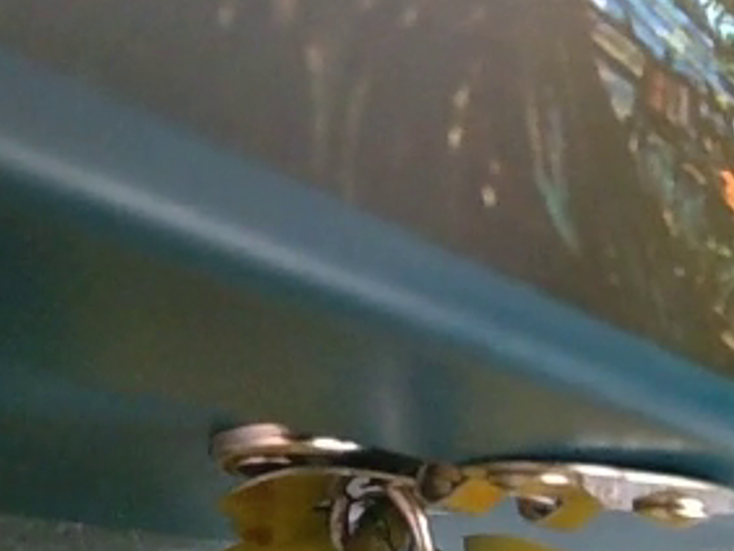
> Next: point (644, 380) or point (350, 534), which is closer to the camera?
Point (644, 380)
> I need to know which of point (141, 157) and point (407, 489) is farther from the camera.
Point (407, 489)
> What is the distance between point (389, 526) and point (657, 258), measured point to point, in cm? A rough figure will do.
3cm
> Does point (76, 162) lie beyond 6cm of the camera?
No
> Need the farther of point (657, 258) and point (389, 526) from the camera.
Point (389, 526)
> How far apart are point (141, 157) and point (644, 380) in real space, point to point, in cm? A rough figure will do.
3cm
